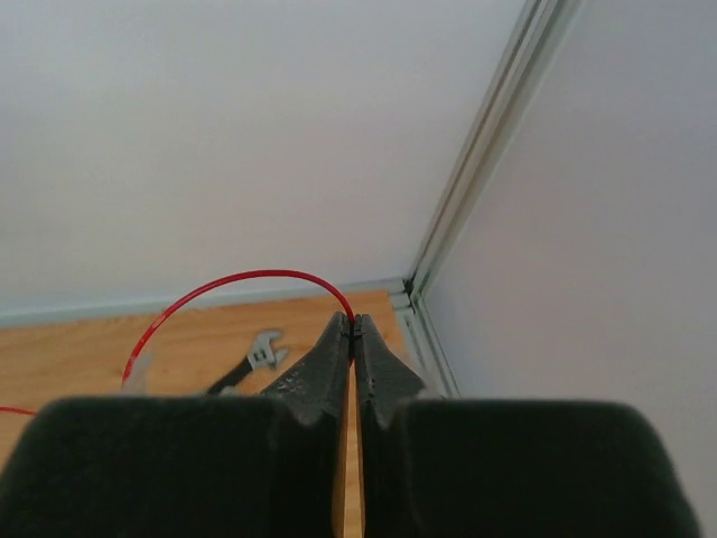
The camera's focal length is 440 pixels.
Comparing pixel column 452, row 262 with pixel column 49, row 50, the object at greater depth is pixel column 452, row 262.
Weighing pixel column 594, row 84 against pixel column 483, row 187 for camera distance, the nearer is pixel column 594, row 84.
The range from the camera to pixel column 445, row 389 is 0.662 meters.
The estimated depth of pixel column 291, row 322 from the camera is 0.658 meters.
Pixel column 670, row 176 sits 0.329 meters from the camera.
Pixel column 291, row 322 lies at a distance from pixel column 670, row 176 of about 0.495 meters.
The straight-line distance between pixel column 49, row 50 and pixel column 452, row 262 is 0.539 meters.
